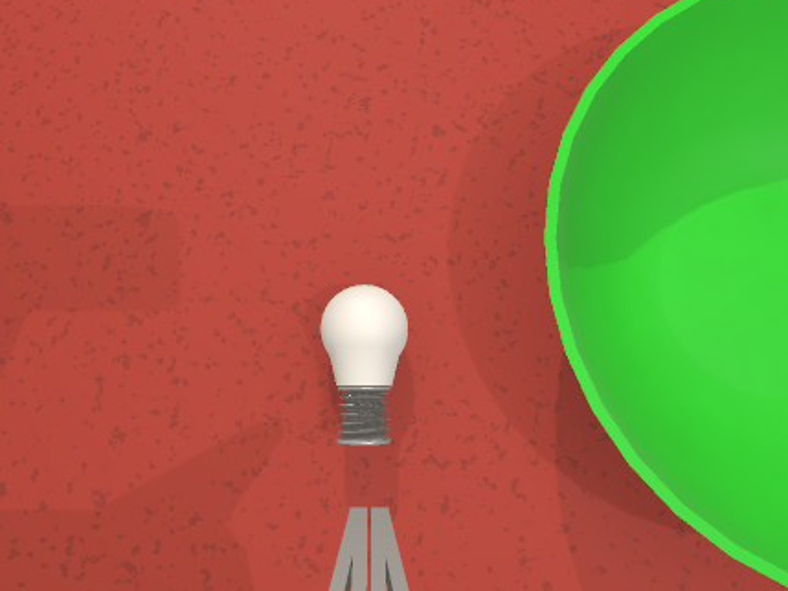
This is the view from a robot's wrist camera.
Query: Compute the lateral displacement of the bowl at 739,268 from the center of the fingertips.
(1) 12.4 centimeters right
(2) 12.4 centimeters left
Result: (1) 12.4 centimeters right
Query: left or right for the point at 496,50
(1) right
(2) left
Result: (1) right
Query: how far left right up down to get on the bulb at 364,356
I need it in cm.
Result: 0.2 centimeters left and 0.7 centimeters up
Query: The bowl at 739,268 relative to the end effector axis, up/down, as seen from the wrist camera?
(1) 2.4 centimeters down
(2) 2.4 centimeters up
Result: (2) 2.4 centimeters up
